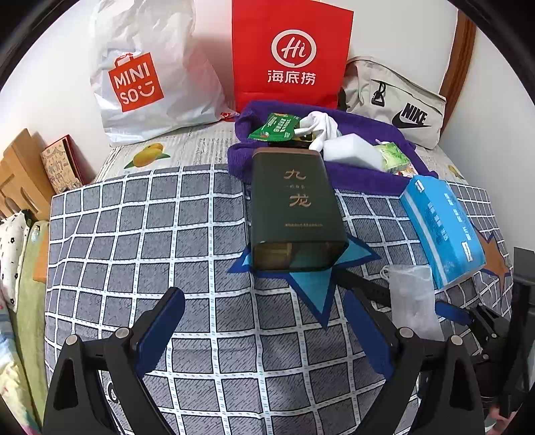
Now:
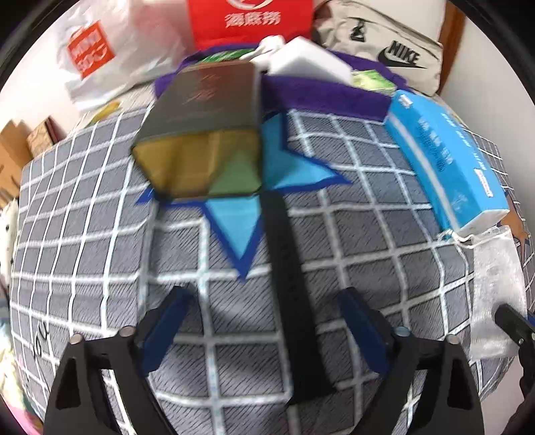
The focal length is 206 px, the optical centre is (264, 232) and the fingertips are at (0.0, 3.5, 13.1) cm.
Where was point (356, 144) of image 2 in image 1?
[382, 222]
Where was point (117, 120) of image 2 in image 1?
[178, 175]
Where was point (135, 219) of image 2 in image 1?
[232, 286]
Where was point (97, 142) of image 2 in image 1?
[159, 195]
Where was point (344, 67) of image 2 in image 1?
[378, 155]
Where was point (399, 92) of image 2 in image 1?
[415, 177]
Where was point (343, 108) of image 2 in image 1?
[373, 189]
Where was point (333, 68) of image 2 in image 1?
[373, 160]
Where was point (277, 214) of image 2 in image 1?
[338, 284]
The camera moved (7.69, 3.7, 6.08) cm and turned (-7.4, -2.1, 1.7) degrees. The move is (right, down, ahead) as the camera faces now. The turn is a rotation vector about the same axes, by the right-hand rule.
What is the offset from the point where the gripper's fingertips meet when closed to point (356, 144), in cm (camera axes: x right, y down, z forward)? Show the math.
In image 1: (382, 222)
Lens distortion: too large to triangulate
Depth ≈ 17.1 cm
Right of the camera ≈ 8.9 cm
Down from the camera ≈ -8.5 cm
Offset = (right, down, depth) - fingertips = (8.9, -8.5, 17.1) - (0.0, 3.5, 13.1) = (8.9, -12.0, 4.0) cm
Between the fingers? no
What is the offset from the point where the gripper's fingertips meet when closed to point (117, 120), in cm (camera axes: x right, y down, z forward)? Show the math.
In image 1: (178, 175)
Lens distortion: too large to triangulate
Depth ≈ 17.9 cm
Right of the camera ≈ -18.3 cm
Down from the camera ≈ -14.0 cm
Offset = (right, down, depth) - fingertips = (-18.3, -14.0, 17.9) - (0.0, 3.5, 13.1) = (-18.3, -17.5, 4.8) cm
Between the fingers? no
